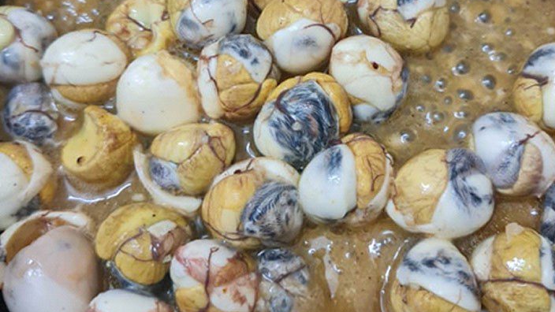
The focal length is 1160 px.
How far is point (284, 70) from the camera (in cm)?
35.3
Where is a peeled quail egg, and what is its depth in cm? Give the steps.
Pixel: (442, 194)
Edges: (389, 199), (492, 189)
Size in pixels = √((492 - 389)² + (199 - 189)²) = 103 px
Actual size ≈ 2.9 cm
Distance = focal length × actual size / size in pixels = 1160 × 2.9 / 103 = 32.7 cm
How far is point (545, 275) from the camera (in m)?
0.318
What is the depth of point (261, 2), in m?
0.362
